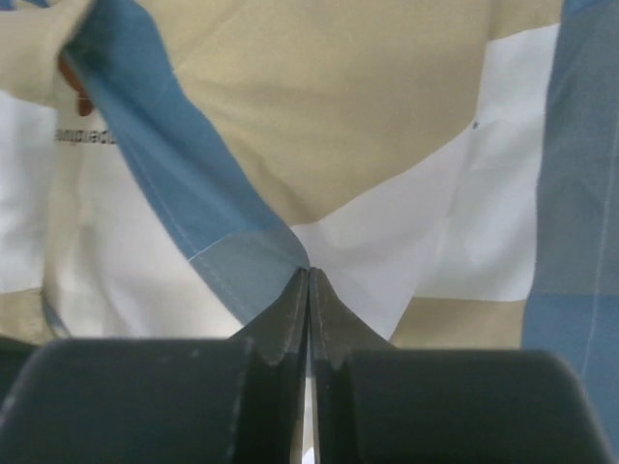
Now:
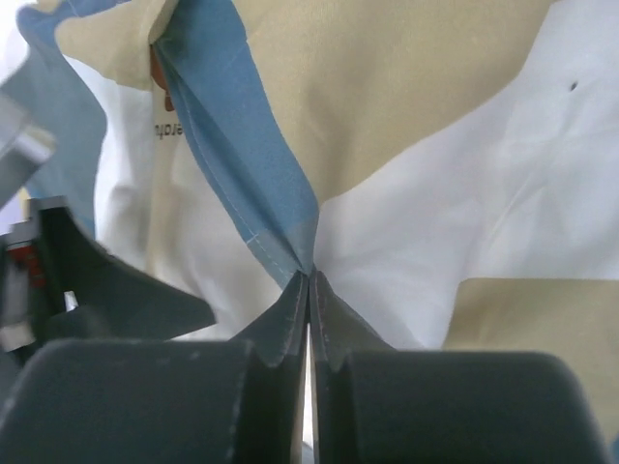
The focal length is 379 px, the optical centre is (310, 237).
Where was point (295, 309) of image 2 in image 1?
on the gripper
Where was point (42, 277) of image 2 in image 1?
moved
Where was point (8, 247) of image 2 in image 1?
moved
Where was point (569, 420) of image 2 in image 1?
on the gripper
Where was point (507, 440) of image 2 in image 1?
on the gripper
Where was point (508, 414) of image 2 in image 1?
on the gripper
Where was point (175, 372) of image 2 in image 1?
on the gripper
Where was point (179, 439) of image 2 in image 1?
on the gripper
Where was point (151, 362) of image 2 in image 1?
on the gripper
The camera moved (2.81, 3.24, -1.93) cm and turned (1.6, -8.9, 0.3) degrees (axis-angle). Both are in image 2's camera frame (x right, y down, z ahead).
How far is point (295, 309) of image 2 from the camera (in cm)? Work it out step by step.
Match in image 1: it moves with the camera, so can't triangulate
Depth: about 10.3 cm
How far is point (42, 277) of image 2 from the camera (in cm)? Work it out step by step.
Match in image 1: it moved, so can't triangulate
Depth: about 15.9 cm
